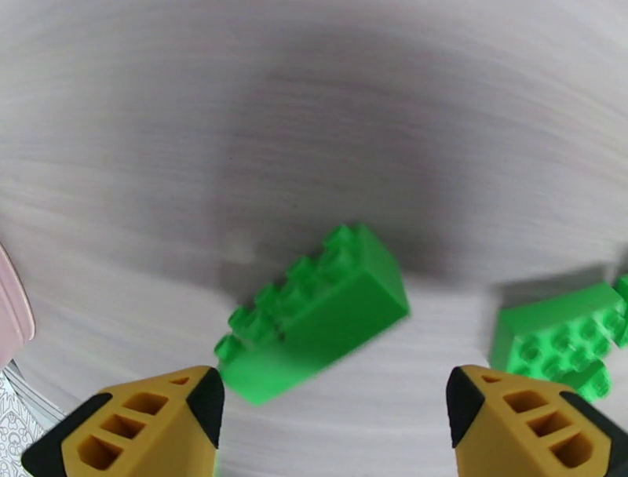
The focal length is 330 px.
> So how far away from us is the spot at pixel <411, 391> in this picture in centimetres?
13.3 cm.
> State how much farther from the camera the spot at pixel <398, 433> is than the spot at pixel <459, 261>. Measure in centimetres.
3.9 cm.
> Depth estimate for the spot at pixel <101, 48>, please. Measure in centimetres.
8.3 cm.
